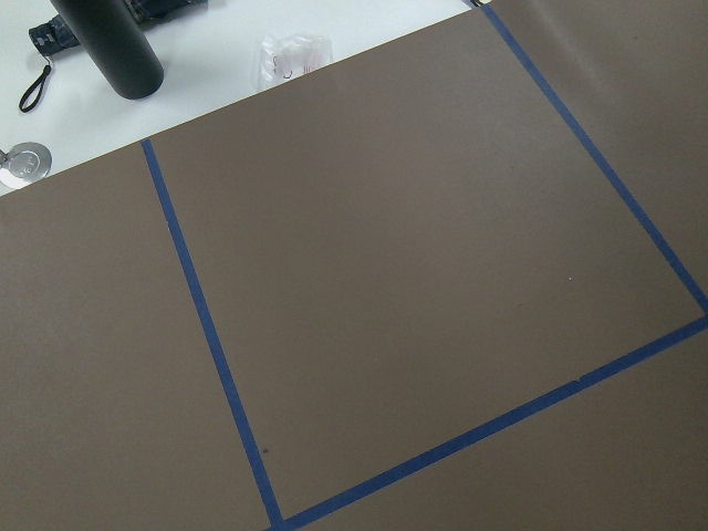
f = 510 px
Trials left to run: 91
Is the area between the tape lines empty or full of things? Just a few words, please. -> Empty, apart from tiny specks
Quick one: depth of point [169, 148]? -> 53.5 cm
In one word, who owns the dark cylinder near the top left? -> Unknown
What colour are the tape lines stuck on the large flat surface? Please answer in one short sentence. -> The tape lines are blue.
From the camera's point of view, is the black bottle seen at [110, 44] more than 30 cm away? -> Yes
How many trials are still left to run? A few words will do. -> 91 trials
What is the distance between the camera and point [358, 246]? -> 48.3 cm
